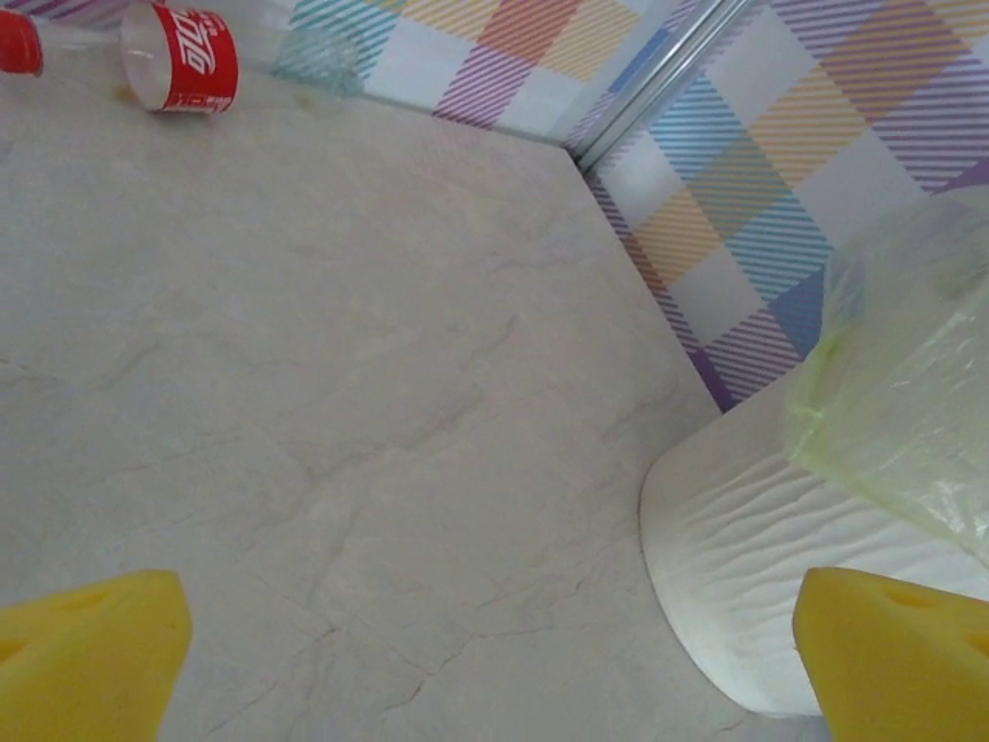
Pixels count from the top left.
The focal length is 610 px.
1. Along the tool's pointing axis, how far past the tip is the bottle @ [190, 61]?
0.352 metres.
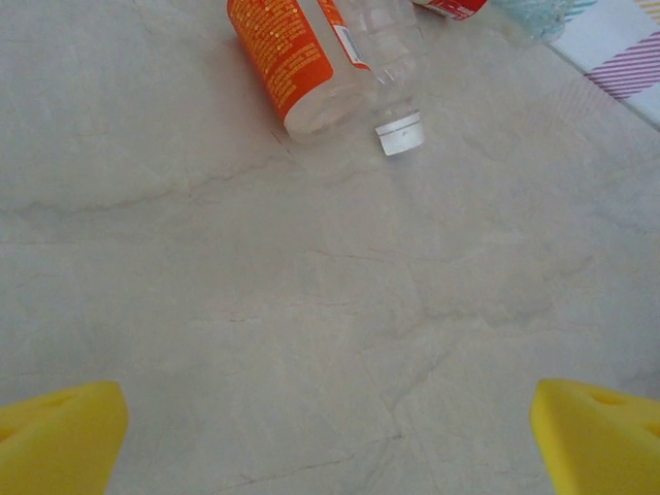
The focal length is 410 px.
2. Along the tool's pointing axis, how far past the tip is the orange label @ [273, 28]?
0.172 metres.
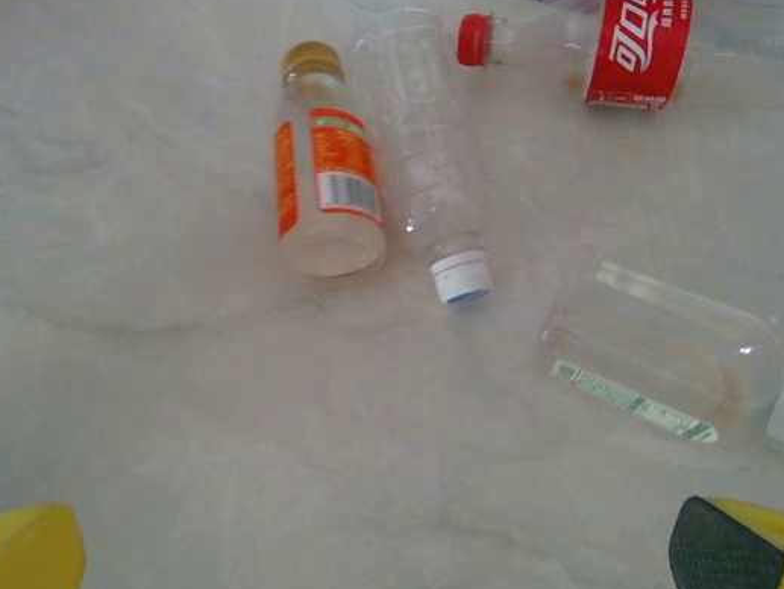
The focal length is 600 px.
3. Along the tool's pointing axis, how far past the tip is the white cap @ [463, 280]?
0.224 metres.
